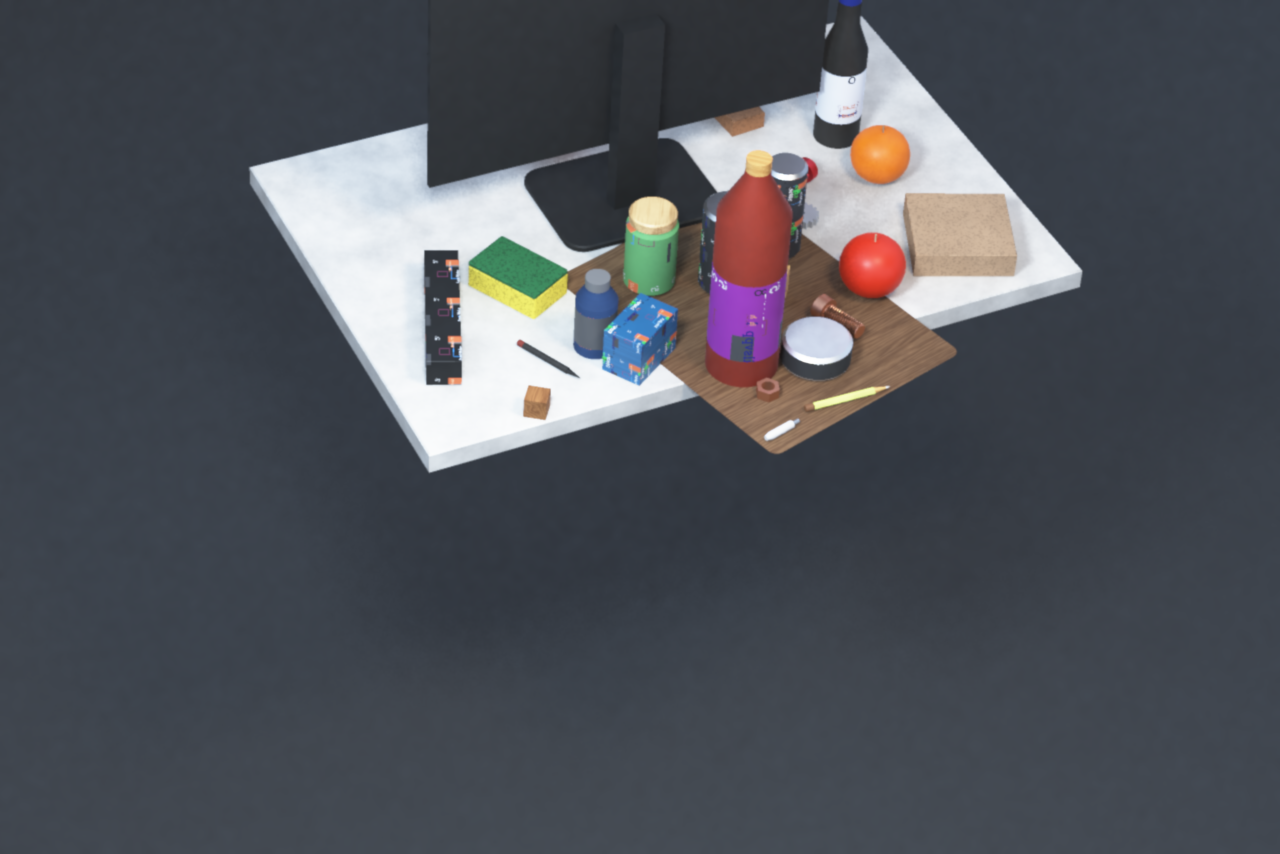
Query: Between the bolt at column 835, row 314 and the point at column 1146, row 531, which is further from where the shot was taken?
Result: point at column 1146, row 531
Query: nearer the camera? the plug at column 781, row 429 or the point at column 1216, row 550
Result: plug at column 781, row 429
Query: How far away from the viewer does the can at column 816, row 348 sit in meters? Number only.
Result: 4.15
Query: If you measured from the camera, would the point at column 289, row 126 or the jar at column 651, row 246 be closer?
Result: jar at column 651, row 246
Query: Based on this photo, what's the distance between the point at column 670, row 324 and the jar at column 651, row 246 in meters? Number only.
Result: 0.11
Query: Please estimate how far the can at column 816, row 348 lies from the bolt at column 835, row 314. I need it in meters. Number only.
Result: 0.08
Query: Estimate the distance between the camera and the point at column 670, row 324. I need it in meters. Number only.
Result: 4.15
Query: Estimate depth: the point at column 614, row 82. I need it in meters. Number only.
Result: 4.25
